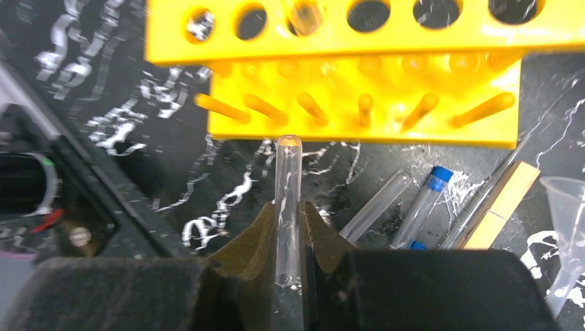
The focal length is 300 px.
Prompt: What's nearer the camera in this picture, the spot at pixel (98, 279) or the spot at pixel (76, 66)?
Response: The spot at pixel (98, 279)

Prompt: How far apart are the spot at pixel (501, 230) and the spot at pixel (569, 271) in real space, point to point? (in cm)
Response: 4.7 centimetres

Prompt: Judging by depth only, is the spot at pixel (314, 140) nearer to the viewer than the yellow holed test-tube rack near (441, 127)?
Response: No

